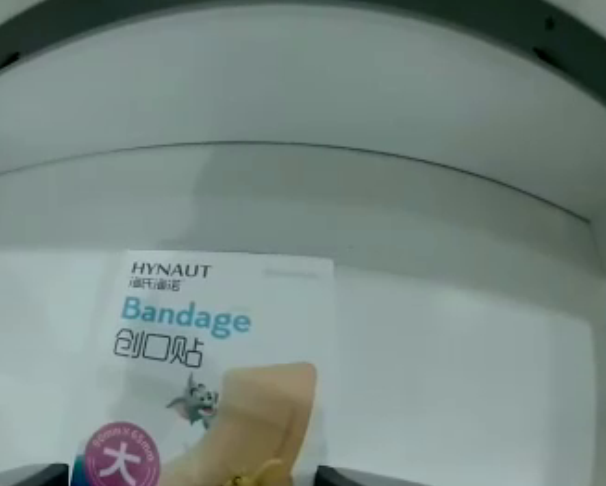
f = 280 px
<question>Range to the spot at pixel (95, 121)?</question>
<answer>15.0 centimeters</answer>
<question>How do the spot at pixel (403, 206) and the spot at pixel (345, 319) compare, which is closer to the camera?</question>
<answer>The spot at pixel (345, 319)</answer>
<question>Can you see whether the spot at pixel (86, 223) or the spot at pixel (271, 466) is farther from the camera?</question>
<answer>The spot at pixel (86, 223)</answer>
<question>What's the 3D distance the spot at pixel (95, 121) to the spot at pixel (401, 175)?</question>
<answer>19.1 centimeters</answer>
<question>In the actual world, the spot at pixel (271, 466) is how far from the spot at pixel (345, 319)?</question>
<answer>7.7 centimeters</answer>
